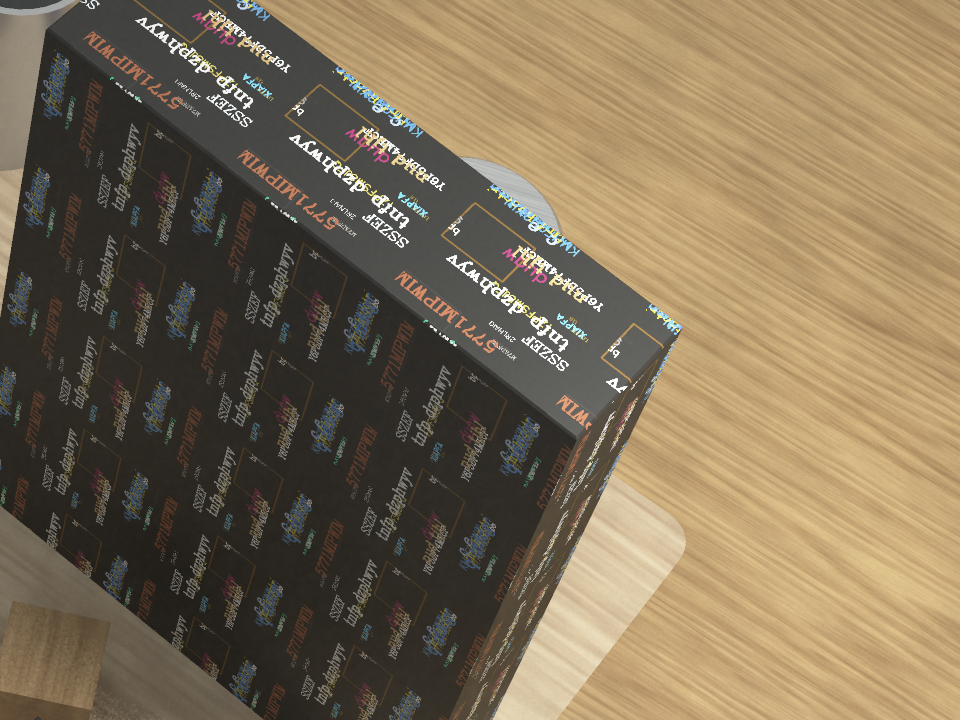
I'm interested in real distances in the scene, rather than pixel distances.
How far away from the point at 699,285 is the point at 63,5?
30.9 cm

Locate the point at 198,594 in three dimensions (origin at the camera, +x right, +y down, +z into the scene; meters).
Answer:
(-0.106, 0.088, 1.234)

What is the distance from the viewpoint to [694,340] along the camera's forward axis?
55.33 inches

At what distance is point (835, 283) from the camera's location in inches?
56.58

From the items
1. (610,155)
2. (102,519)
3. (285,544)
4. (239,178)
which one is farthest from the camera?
(610,155)

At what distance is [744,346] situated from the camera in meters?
1.409

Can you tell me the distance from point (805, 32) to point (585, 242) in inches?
6.68

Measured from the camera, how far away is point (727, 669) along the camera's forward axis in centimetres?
132.3

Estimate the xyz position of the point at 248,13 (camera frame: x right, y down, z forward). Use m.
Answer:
(-0.076, -0.113, 1.069)

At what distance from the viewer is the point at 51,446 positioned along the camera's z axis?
1.232m

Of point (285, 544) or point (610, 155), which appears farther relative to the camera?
point (610, 155)

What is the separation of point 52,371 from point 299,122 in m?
0.192

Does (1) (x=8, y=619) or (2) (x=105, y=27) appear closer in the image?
(2) (x=105, y=27)

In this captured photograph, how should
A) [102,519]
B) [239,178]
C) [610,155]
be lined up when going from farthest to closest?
[610,155] > [102,519] > [239,178]

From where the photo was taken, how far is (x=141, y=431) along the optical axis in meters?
1.180

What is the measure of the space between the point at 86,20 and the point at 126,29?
0.043 feet

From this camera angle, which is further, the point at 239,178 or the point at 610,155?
the point at 610,155

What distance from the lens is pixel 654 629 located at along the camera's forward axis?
1.326 metres

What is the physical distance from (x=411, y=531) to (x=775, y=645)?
27.5 cm

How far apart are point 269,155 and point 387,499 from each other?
13.3cm

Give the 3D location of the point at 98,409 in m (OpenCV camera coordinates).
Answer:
(-0.139, 0.018, 1.190)

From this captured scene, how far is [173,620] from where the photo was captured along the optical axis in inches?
49.65

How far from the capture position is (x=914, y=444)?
1.401 m
